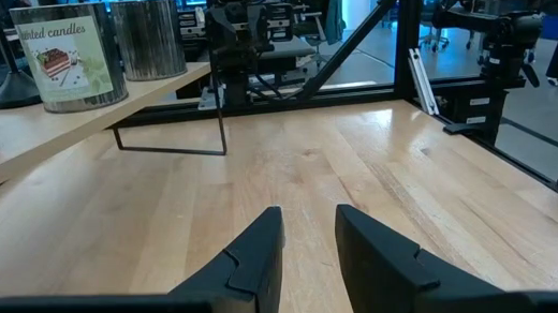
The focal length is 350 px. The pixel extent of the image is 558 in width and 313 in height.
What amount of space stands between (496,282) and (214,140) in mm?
463

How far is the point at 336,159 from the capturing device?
1.727 feet

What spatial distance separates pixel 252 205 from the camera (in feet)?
1.372

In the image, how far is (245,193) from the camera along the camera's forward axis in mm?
446

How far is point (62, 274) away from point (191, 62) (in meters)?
0.320

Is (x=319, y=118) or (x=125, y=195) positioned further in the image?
(x=319, y=118)

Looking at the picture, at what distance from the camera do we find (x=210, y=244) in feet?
1.153

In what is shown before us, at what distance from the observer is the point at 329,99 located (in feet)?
2.506

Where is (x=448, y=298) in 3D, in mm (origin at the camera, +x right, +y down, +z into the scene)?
(26, 22, 53)

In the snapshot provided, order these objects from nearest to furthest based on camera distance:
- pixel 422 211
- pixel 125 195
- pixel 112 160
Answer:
pixel 422 211
pixel 125 195
pixel 112 160

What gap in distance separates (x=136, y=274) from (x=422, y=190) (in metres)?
0.334

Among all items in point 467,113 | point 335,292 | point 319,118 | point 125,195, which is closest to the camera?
point 335,292

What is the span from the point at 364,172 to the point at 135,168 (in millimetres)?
344

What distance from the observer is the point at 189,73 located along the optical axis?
0.453 m

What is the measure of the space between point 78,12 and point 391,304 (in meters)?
0.327

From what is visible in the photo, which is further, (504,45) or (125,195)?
(504,45)

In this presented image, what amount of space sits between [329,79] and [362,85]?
0.251ft

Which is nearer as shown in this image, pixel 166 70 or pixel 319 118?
pixel 166 70

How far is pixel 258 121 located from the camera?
702mm

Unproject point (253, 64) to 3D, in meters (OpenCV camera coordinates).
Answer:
(-0.052, -0.188, 0.713)

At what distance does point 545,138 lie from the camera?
7.467 feet

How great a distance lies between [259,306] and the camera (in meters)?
0.060

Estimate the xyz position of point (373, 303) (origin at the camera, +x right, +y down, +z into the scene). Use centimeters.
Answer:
(2.1, 3.2, 7.5)
